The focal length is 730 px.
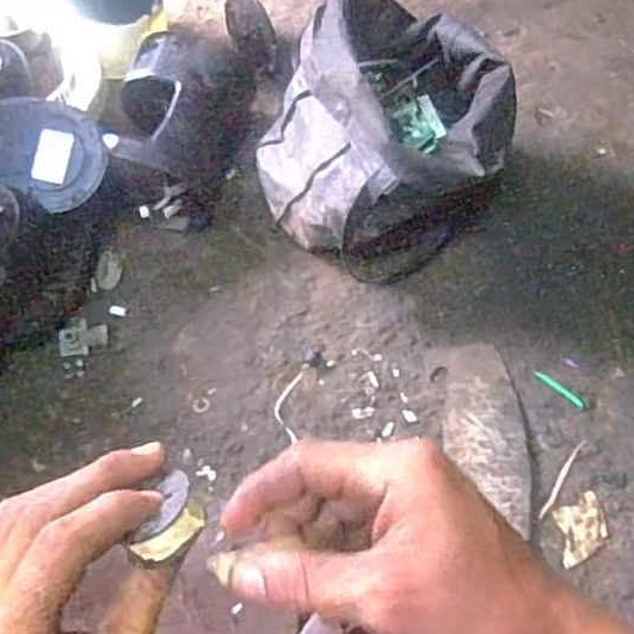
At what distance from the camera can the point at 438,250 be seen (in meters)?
0.999

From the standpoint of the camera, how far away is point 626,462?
881mm

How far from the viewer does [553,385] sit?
0.930 metres

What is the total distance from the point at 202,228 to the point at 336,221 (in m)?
0.246

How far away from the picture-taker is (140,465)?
0.316 meters

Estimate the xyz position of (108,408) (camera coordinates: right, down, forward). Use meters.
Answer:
(-0.261, 0.112, 0.937)

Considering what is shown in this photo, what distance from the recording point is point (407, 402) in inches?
36.43

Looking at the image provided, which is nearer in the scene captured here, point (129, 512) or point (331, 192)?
point (129, 512)

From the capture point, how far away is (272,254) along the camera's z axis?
1027 millimetres

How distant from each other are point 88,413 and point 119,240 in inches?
9.49

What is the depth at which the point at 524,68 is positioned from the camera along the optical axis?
47.63 inches

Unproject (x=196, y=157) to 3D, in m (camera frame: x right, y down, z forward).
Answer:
(-0.173, -0.230, 1.027)

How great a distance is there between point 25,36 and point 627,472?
1015mm

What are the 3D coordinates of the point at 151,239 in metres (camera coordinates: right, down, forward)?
(-0.236, -0.112, 1.037)

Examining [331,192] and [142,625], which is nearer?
[142,625]

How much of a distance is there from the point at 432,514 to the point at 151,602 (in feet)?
0.388

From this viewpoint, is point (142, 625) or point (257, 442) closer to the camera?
point (142, 625)

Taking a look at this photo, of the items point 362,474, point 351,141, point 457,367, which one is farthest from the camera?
point 457,367

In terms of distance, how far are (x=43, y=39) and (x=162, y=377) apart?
21.39 inches

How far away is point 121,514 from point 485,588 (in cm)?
13.9

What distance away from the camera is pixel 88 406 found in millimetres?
934

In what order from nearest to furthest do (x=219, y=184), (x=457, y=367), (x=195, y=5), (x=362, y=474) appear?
(x=362, y=474) < (x=457, y=367) < (x=219, y=184) < (x=195, y=5)

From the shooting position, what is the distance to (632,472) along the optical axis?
875mm
